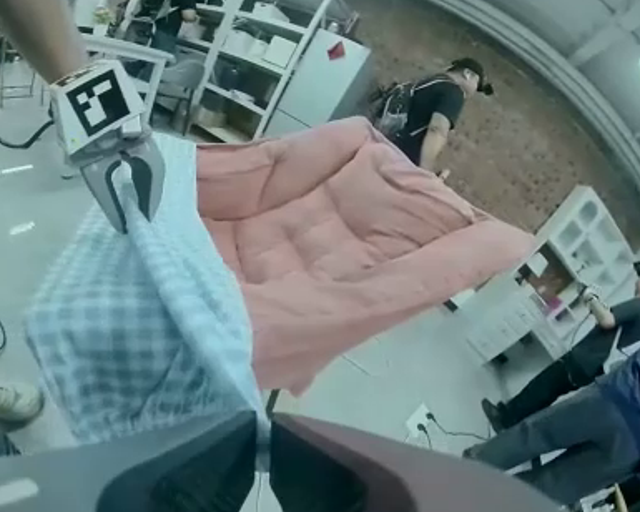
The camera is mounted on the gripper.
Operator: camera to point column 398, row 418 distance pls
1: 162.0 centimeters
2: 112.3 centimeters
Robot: 2
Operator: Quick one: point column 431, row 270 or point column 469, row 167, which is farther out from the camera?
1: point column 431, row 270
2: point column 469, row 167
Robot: 2
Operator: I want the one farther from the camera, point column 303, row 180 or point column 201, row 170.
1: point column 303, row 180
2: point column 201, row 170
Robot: 1
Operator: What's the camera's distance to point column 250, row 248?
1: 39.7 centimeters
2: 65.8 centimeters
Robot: 2
